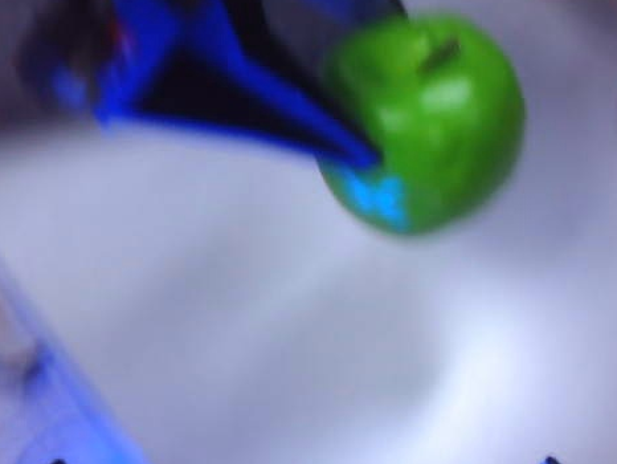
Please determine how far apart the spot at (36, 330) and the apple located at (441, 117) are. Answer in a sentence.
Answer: It's about 0.249m.
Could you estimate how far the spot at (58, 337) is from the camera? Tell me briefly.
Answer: Roughly 0.329m from the viewpoint.
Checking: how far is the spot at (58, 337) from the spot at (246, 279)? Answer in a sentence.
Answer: It comes to 0.100m.
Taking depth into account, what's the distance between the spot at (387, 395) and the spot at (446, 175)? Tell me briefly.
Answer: Around 0.138m.
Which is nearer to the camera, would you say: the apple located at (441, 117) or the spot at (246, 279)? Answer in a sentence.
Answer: It's the apple located at (441, 117).
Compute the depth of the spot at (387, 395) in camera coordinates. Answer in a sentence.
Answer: I'd estimate 0.296m.
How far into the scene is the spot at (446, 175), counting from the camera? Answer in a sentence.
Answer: I'd estimate 0.201m.
